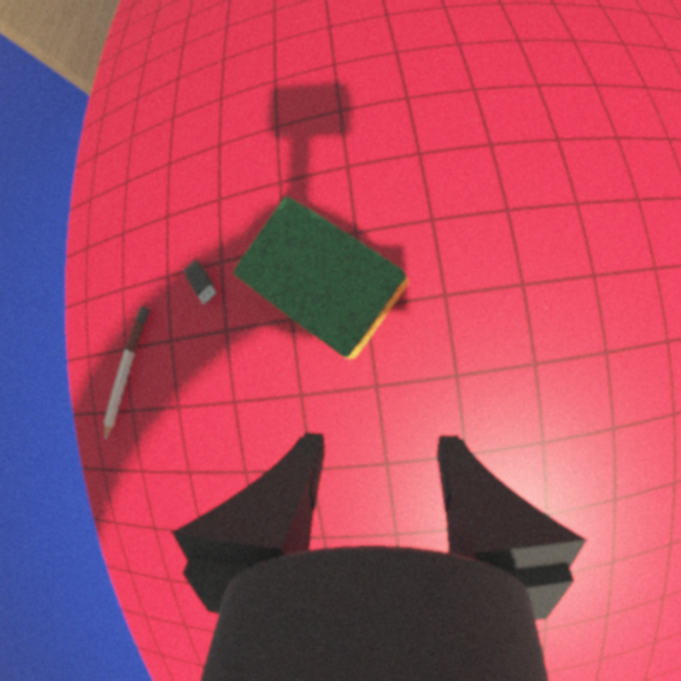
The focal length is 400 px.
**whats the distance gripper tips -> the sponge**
Around 15 centimeters to the sponge.

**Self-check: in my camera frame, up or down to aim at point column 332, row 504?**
Down, toward point column 332, row 504.

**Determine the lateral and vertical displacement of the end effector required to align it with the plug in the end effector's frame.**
About 14 centimeters to the left and 0 centimeters up.

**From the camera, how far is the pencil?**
The depth is 30 centimeters.

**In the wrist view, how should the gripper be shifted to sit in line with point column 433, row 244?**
Shift it 3 centimeters to the right and 3 centimeters up.

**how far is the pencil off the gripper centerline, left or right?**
I'd say 22 centimeters to the left.

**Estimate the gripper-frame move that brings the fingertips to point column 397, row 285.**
Should be 1 centimeter to the right, 1 centimeter up and 14 centimeters forward.

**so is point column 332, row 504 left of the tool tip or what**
yes

